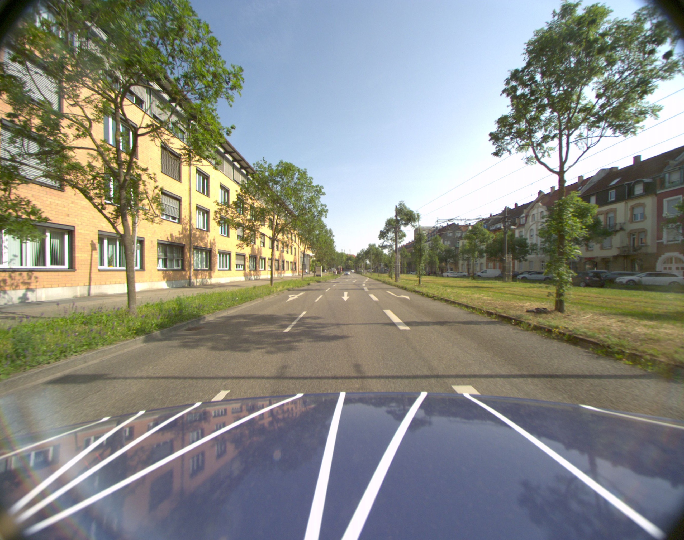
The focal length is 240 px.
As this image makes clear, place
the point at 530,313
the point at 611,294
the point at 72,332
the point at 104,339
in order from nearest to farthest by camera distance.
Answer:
1. the point at 104,339
2. the point at 72,332
3. the point at 530,313
4. the point at 611,294

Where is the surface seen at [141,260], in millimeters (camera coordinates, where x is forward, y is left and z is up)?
(14852, 12492, 744)

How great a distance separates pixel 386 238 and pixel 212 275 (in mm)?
20493

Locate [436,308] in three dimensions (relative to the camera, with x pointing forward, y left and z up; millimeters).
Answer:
(9583, -3713, -1448)

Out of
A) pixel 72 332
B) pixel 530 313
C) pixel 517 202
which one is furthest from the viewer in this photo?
pixel 517 202

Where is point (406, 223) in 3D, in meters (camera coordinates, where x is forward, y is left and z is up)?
(18.62, -4.88, 3.77)

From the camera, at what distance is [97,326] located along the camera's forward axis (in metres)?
5.96

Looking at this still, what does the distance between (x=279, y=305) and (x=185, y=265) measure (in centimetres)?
1175

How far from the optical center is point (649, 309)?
8418 mm

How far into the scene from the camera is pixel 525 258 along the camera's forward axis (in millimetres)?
41877

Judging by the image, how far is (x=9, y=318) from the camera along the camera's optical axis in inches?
286

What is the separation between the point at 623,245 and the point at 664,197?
21.6 feet

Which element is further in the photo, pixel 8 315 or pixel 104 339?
pixel 8 315

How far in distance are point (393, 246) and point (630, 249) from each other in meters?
31.7

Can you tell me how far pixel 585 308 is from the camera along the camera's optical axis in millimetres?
8490

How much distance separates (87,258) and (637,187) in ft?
182

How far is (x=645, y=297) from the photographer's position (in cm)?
1188

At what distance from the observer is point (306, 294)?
16598mm

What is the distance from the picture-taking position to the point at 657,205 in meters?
29.1

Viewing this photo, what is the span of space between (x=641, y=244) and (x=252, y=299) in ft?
153

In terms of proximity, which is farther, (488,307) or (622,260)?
(622,260)

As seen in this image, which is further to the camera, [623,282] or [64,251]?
[623,282]

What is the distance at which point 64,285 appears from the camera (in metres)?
10.6
